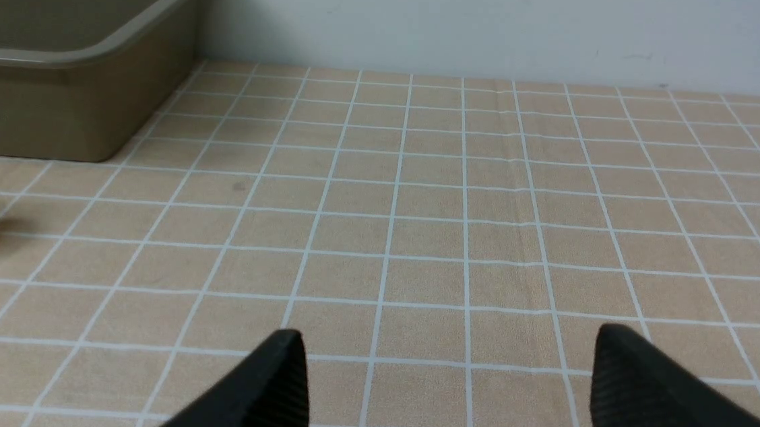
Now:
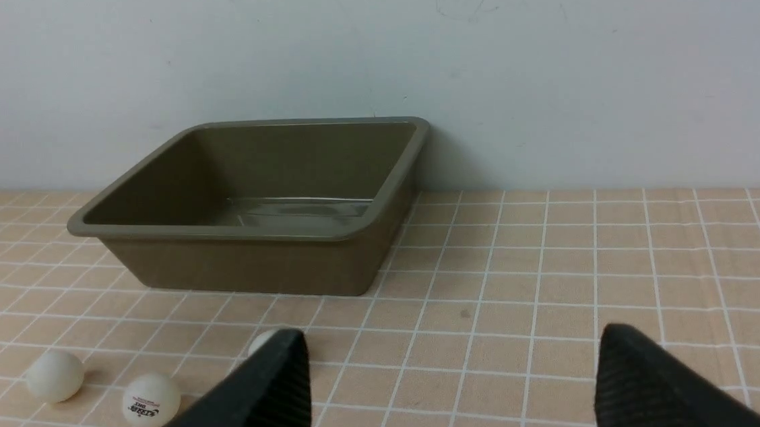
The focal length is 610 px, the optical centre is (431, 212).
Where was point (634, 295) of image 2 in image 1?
[440, 174]
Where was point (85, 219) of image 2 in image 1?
out of view
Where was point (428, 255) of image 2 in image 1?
[204, 124]
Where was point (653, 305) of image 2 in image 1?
[458, 183]
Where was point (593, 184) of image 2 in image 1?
[410, 69]
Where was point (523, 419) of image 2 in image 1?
[293, 297]
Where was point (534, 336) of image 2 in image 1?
[321, 211]
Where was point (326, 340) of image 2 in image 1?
[42, 210]
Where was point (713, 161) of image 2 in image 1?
[534, 52]
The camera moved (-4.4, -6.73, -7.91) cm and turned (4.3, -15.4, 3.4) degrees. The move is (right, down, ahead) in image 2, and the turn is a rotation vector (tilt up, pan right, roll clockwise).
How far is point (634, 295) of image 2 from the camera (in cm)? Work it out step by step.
Match in image 1: (440, 174)
Lens distortion: small
Corrected for the turn = (440, 174) rotated by (-4.3, 15.4, -3.4) degrees = (608, 214)
Shift in y = 214 - 295 = -81 px
Pixels from centre = 214 - 212 = 2 px
Depth = (focal length · move down - pixels from centre · move ahead) / shift = (610 · (-6.73) - 2 · (-7.91)) / (-81) = (-4105.3 - (-15.82)) / (-81) = -4089.48 / (-81) = 50.5 cm
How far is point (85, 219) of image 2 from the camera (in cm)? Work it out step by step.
Match in image 1: out of view, so can't triangulate
Depth ≈ 58.0 cm
